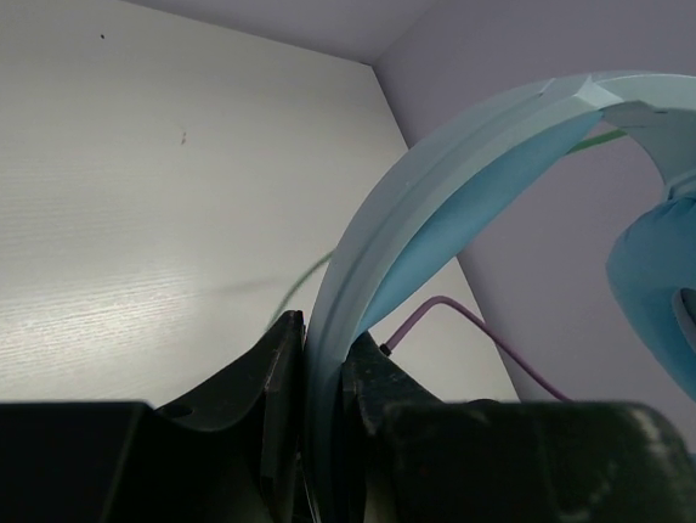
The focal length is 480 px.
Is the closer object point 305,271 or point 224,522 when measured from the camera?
point 224,522

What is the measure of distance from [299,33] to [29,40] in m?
0.399

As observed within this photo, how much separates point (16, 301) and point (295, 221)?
12.54 inches

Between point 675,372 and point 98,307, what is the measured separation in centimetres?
40.5

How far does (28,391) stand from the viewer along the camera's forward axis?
0.345m

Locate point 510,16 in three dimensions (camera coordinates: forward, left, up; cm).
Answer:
(73.5, -25.0, 37.6)

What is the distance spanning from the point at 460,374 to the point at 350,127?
42.4cm

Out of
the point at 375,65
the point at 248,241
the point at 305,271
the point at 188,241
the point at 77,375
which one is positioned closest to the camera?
the point at 77,375

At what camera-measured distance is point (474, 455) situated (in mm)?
31

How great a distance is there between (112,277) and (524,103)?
0.404 meters

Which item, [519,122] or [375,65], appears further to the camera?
[375,65]

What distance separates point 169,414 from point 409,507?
0.168 ft

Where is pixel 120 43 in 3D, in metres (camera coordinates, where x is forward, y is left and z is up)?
(0.529, 0.255, 0.245)

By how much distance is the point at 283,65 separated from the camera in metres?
0.719

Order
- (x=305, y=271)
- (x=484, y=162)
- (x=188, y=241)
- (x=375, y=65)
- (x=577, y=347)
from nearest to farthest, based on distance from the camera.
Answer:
(x=484, y=162) < (x=188, y=241) < (x=305, y=271) < (x=577, y=347) < (x=375, y=65)

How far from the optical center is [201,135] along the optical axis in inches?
21.83

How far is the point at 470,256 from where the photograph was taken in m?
0.832

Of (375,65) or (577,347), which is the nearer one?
(577,347)

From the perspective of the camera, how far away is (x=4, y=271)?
14.38 inches

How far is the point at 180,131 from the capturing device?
536mm

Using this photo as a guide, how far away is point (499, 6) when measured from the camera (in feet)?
2.440

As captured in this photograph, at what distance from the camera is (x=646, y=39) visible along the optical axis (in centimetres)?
62.6

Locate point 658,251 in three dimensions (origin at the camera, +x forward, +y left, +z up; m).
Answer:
(0.154, -0.101, 0.003)
